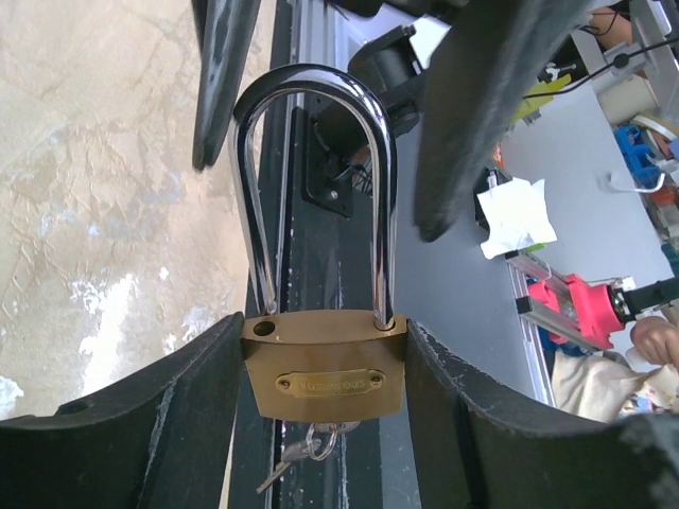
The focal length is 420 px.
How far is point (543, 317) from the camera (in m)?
0.792
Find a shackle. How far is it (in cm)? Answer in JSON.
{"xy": [295, 79], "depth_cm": 10.0}
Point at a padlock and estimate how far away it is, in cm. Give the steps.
Position in the image: (321, 365)
Endpoints: (247, 247), (393, 238)
Apparent span = √((393 − 247)² + (247 − 238)²) = 146 px
Real span ≈ 4.5 cm
Distance = focal length × real span / apparent span = 420 × 4.5 / 146 = 12.9 cm
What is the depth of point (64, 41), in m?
0.310
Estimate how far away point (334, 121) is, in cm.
46.0
